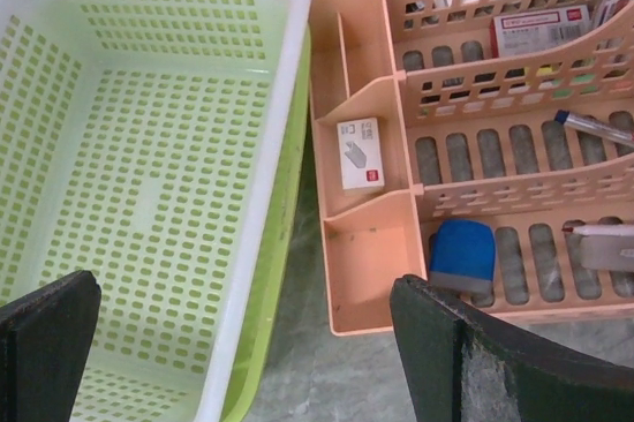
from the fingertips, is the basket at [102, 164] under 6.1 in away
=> Nope.
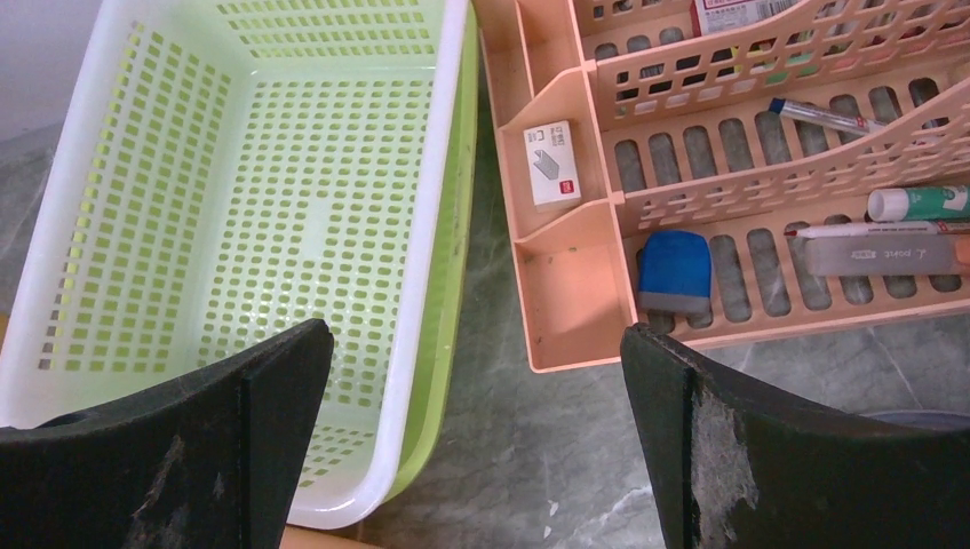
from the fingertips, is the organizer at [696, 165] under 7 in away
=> Nope.
